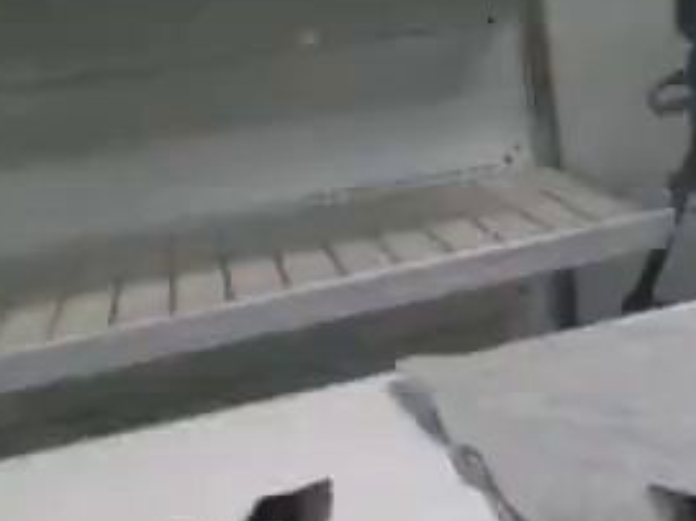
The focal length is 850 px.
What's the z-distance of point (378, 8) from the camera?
Around 117.7 cm.
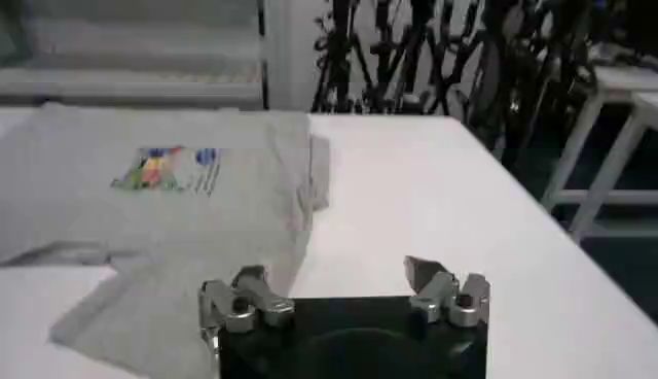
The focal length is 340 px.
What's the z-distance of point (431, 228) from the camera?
Around 38.1 cm.
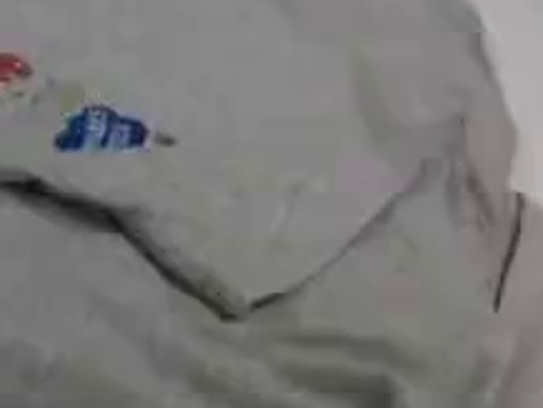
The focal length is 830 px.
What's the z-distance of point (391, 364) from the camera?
Around 27.9 cm.
